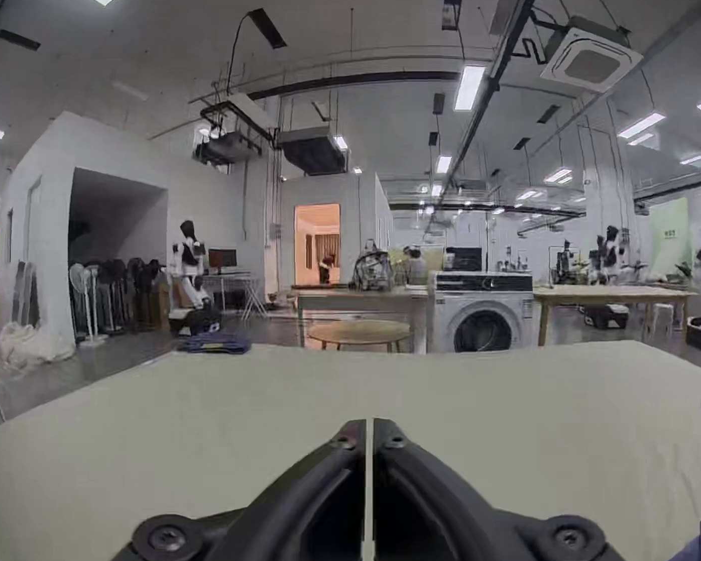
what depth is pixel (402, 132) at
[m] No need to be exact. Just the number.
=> 8.19
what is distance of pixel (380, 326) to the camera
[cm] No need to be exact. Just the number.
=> 204
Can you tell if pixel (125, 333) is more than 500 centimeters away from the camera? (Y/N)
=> N
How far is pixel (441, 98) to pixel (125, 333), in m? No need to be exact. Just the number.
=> 8.44
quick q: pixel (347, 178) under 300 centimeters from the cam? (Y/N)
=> N
